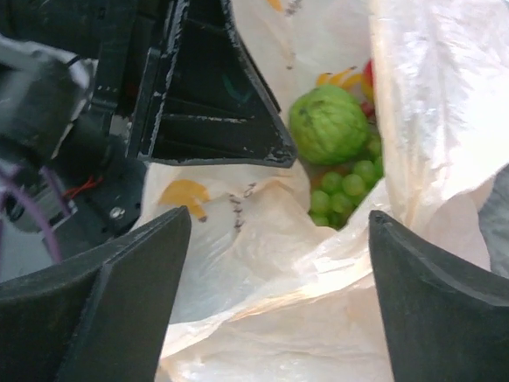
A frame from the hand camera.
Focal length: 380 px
To crop the grapes @ column 342, row 190 out of the photo while keeping the green fruit @ column 328, row 123, which edge should you trim from: bottom or top? bottom
With respect to the grapes @ column 342, row 190, does a leftward slide of the gripper in the camera image move it toward it or away from it? away from it
If a horizontal line swept down the image from its top edge, which would it touch first, the green fruit @ column 328, row 123 or the grapes @ column 342, row 190? the green fruit
